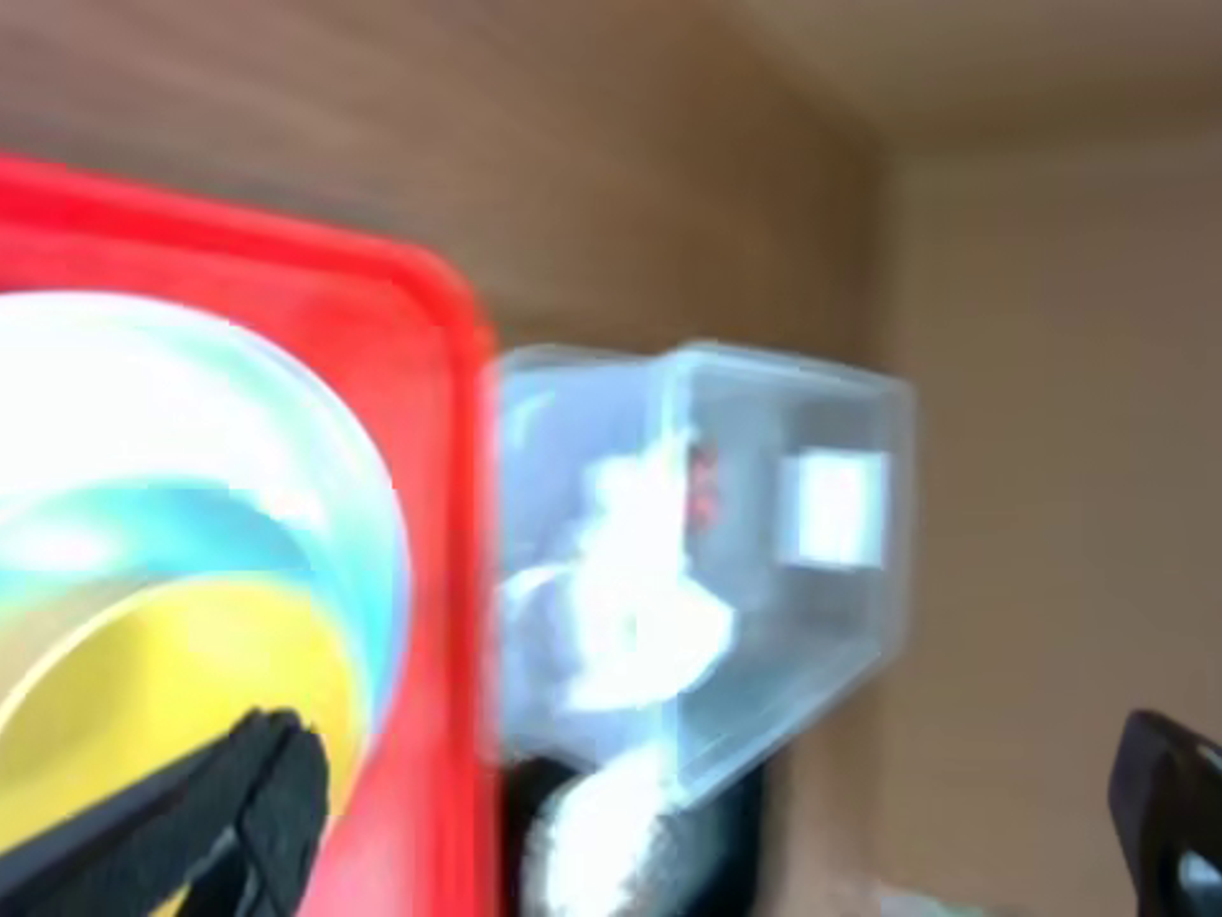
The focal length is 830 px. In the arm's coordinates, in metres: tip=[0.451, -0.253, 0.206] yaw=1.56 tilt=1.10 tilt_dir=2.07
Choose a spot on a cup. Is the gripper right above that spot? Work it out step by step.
Cup: pixel (57, 739)
Where the gripper would land: (163, 629)
Offset right in the image ~ -0.017 m
Offset up in the image ~ -0.017 m
Image right, in the arm's axes = (cos(yaw), sin(yaw)) = (cos(1.56), sin(1.56)) = (0.011, 1.000)
Image up, in the arm's axes = (-sin(yaw), cos(yaw)) = (-1.000, 0.011)
Move = offset right * image right + offset up * image up = -0.017 * (0.011, 1.000) + (-0.017) * (-1.000, 0.011) = (0.017, -0.017) m
Target = tip + move = (0.451, -0.253) + (0.017, -0.017) = (0.468, -0.270) m
Length of the move = sqrt(0.017**2 + (-0.017)**2) = 0.024 m
Lined up (within 0.02 m)? 0.024 >= 0.02, so no
